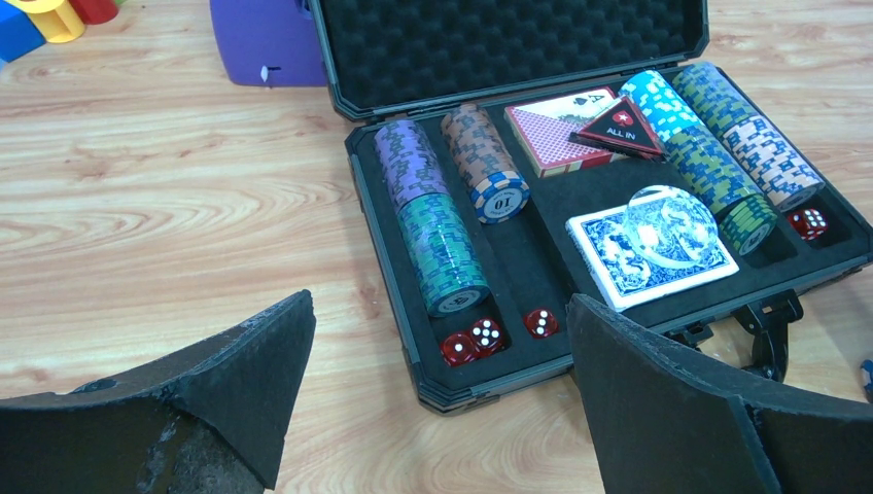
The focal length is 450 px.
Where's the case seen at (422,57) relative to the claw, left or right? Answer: Left.
